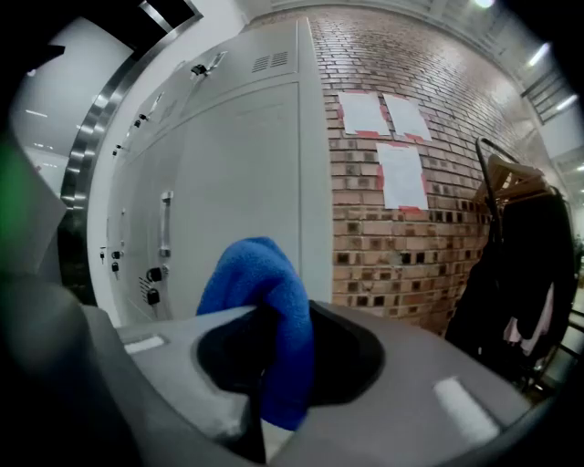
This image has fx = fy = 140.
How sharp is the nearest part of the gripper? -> Somewhat blurry
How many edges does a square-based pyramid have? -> A square-based pyramid has eight edges.
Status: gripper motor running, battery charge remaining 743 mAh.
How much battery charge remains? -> The remaining battery charge is 743 mAh.
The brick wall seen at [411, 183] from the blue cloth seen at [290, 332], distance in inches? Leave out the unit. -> 27.5
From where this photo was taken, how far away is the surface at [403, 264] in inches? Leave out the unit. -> 18.6
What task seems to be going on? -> The gripper seems to be holding a blue cloth near some pale lockers, perhaps to wipe them or put it away.
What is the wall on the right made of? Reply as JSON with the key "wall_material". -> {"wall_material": "brick"}
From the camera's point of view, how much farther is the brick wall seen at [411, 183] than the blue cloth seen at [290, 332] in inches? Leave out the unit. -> 15.4
